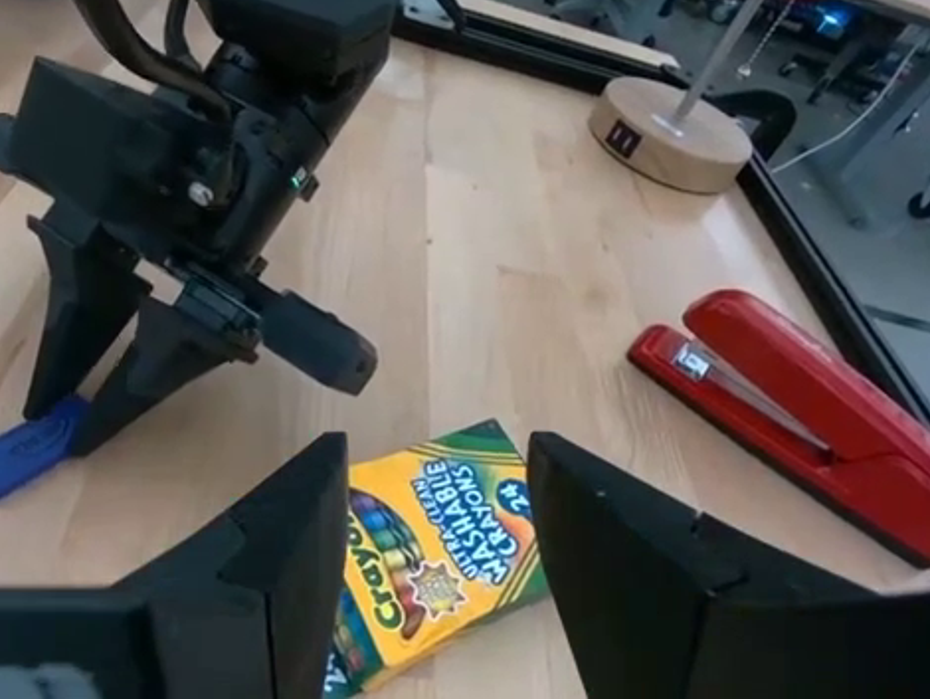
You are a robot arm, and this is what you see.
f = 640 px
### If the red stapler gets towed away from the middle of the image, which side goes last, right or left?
left

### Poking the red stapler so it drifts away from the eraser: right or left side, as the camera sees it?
left

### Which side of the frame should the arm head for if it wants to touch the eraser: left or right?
left

